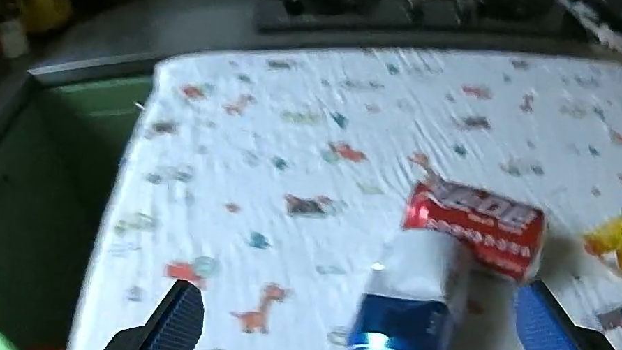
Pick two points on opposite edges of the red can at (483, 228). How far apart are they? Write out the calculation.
Physical span ≈ 11.2 cm
Edge pixels: (407, 199), (541, 250)
Span in pixels = sqrt((541 - 407)^2 + (250 - 199)^2) = 143 px
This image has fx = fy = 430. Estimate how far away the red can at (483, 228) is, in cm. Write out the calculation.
Distance = focal length * physical span / span in pixels = 430 * 11.2 / 143 = 33.7 cm
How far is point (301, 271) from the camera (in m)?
0.348
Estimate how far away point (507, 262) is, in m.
0.312
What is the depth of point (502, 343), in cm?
30.4
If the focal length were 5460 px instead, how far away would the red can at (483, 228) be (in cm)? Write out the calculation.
Distance = focal length * physical span / span in pixels = 5460 * 11.2 / 143 = 427.6 cm
